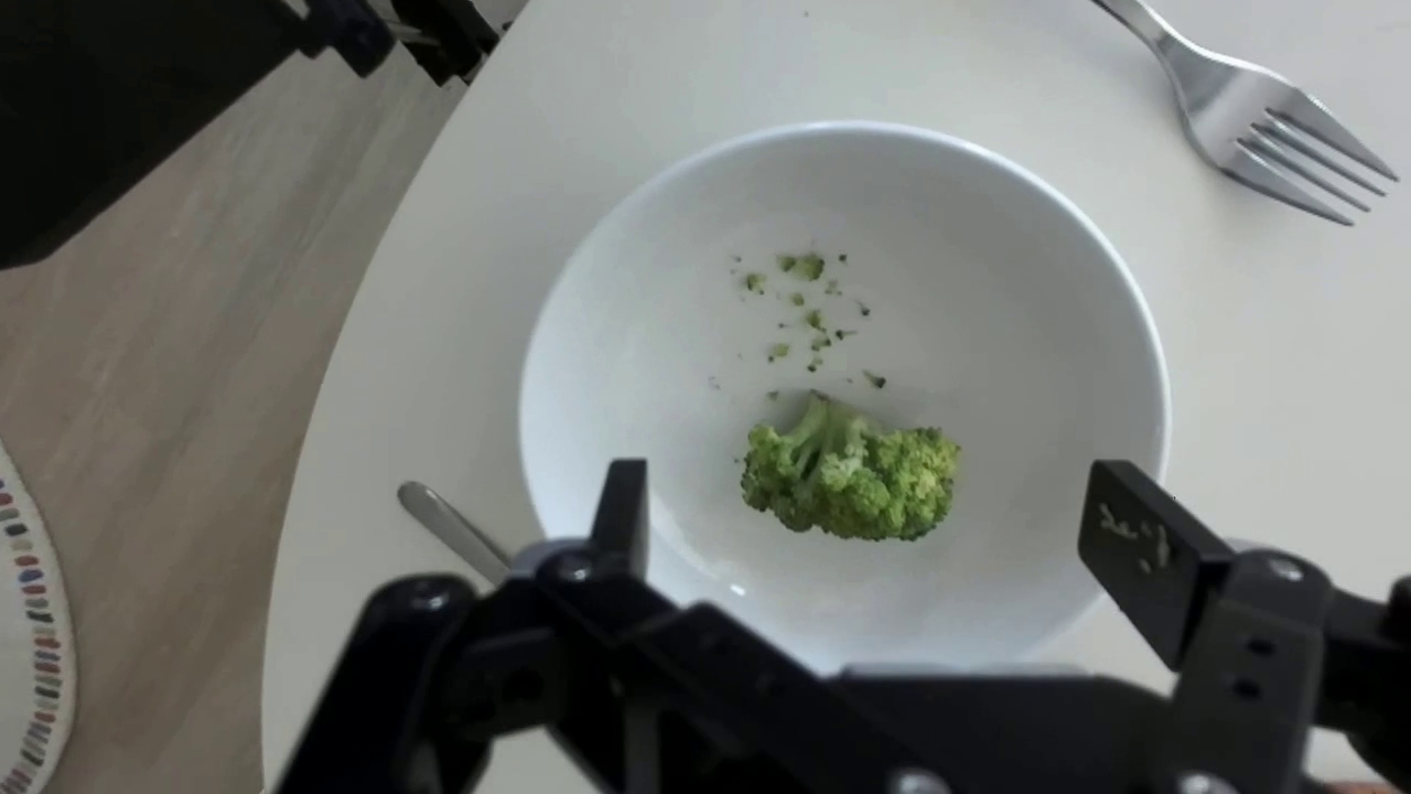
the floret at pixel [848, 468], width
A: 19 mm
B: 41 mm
B: 41 mm
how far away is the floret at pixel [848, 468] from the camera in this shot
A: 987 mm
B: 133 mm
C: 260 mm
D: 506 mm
C: 260 mm
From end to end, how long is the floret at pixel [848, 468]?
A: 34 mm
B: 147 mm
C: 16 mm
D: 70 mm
D: 70 mm
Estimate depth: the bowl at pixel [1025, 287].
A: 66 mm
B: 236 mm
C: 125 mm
B: 236 mm
